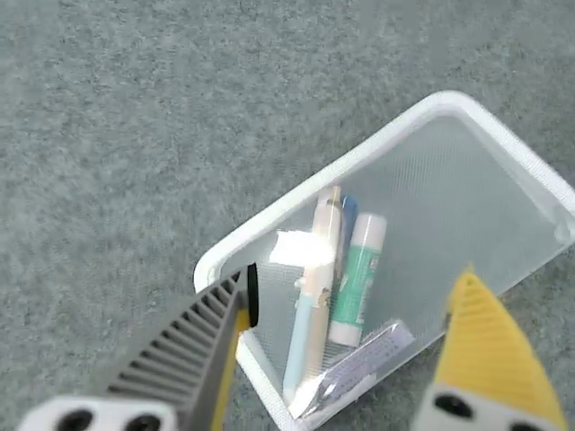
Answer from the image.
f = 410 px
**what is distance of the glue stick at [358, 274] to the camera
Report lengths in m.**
~0.264 metres

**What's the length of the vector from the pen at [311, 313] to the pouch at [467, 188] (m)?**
~0.155 metres

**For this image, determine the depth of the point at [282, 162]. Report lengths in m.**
~0.289 metres

